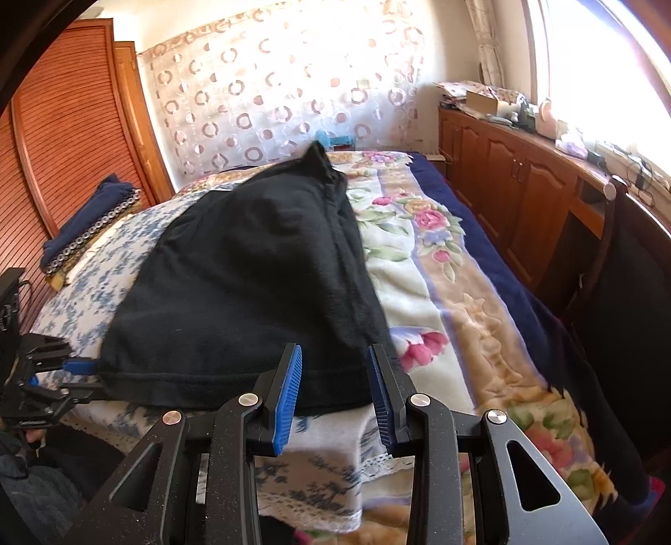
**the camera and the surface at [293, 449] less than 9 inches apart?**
Yes

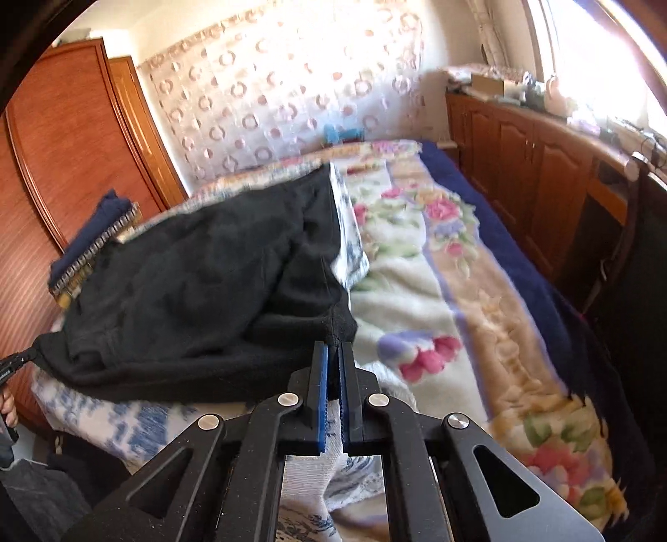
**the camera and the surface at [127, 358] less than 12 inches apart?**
Yes

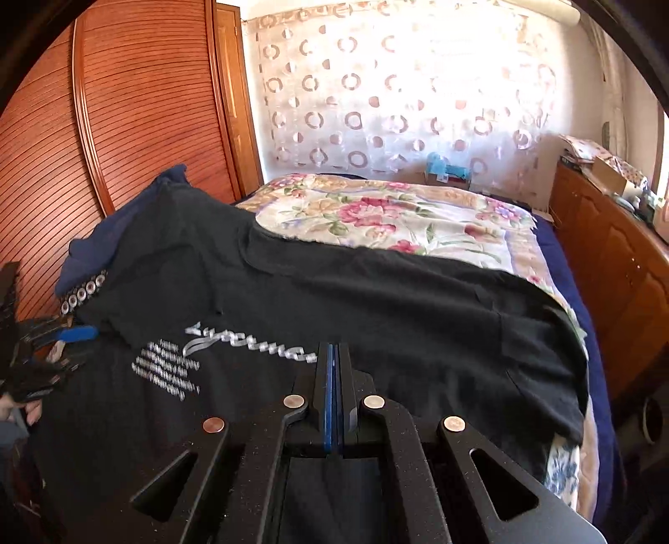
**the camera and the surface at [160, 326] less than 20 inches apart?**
Yes

